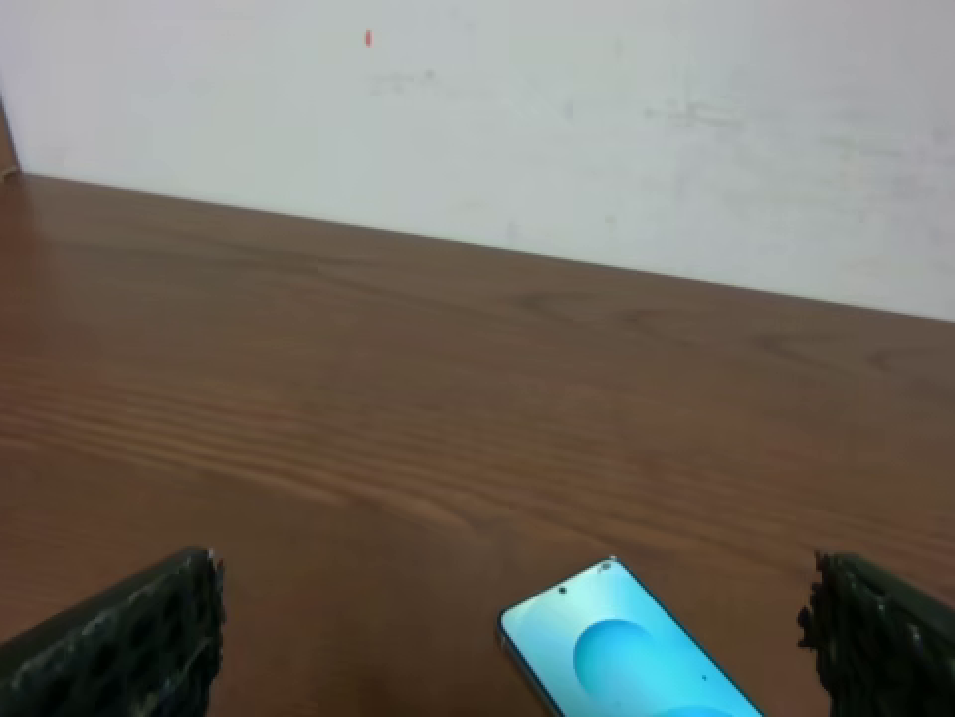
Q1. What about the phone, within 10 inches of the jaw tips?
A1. Yes.

